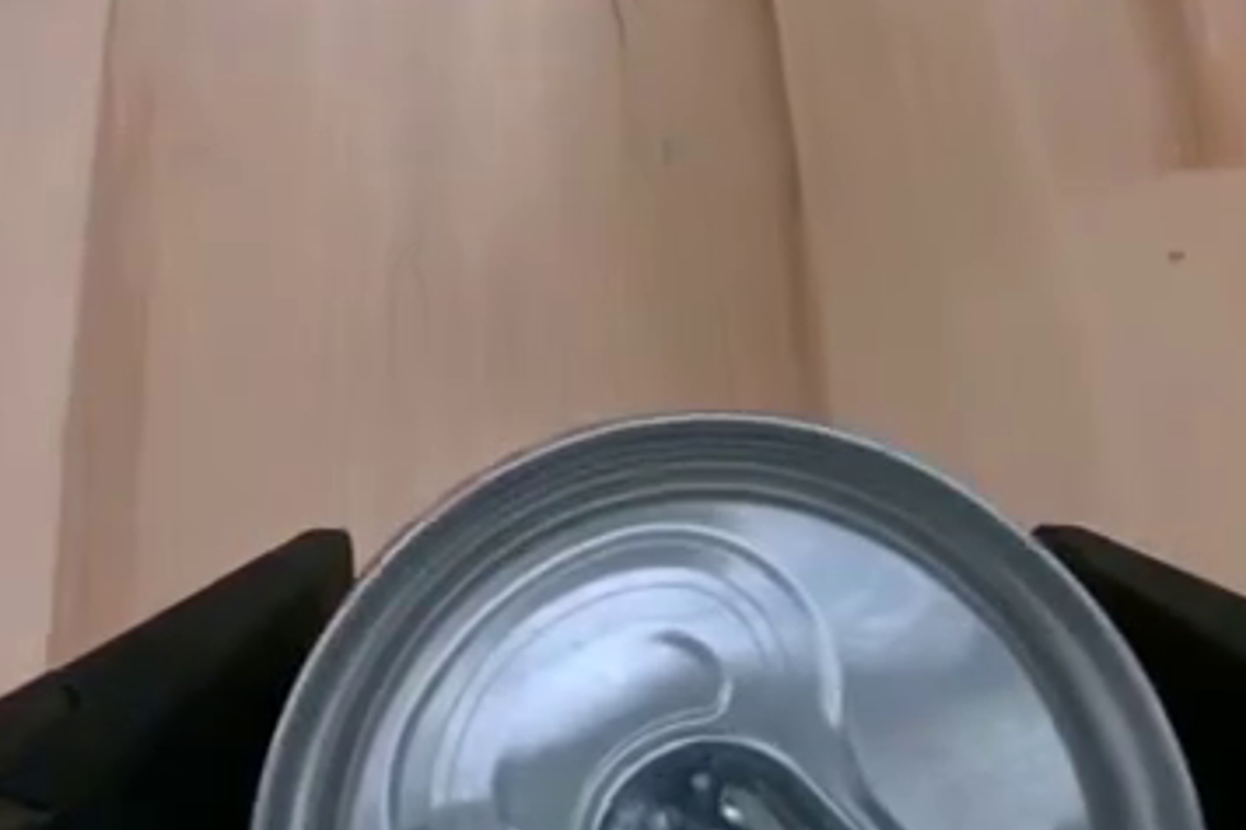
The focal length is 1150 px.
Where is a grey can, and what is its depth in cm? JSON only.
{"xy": [726, 740], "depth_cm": 7.6}
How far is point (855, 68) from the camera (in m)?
0.223
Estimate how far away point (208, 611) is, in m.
0.085
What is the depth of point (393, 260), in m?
0.215
